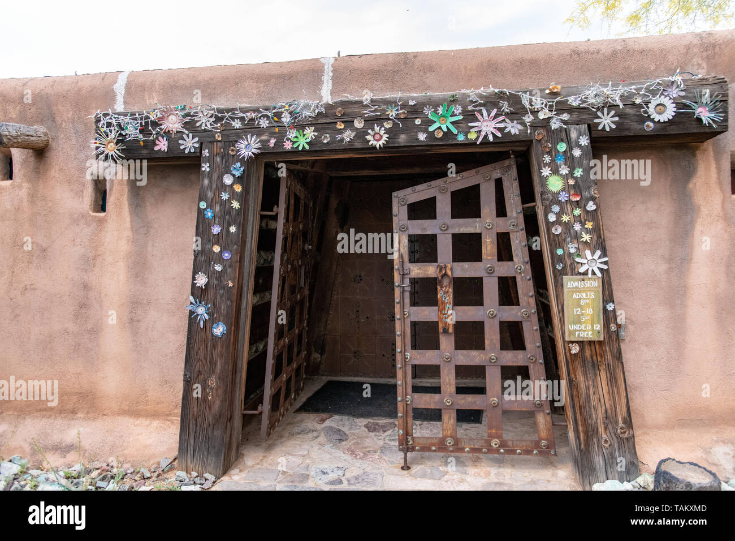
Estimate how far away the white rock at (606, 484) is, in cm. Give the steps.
Edges: (592, 487), (624, 486)
Physical size ≈ 22.3 cm
Size in the image = √((624 − 592)² + (487 − 486)²) = 32 px
Focal length ≈ 440 px
Depth = focal length × physical size ÷ size in the image = 440 × 22.3 ÷ 32 = 306.6 cm
